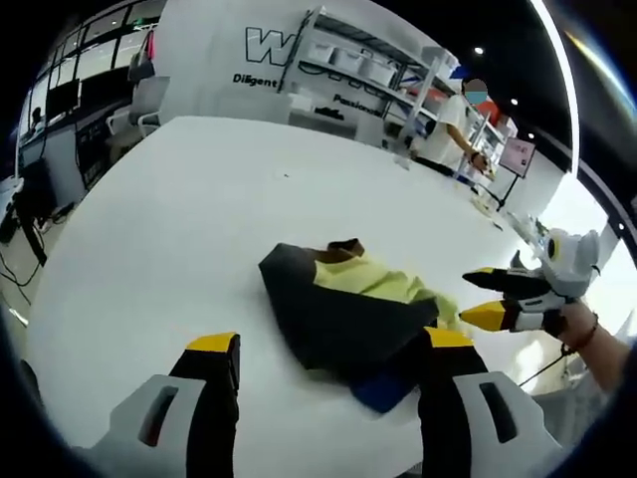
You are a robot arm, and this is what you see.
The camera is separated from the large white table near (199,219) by 29.7 cm.
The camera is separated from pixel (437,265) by 41.4 cm.
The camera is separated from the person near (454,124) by 107.2 cm.
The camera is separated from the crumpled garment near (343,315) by 18.7 cm.
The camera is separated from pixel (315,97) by 194.7 cm.
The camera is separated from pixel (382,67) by 156.7 cm.
